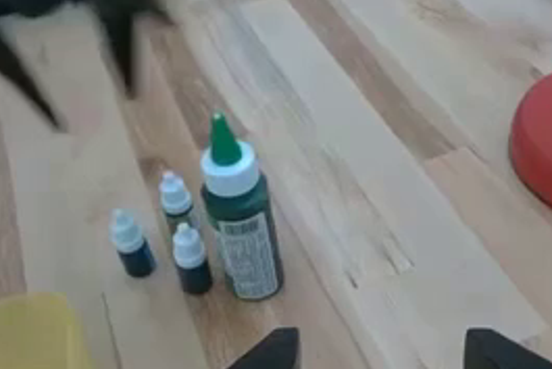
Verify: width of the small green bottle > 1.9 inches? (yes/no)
no

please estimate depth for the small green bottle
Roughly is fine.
13 inches or so.

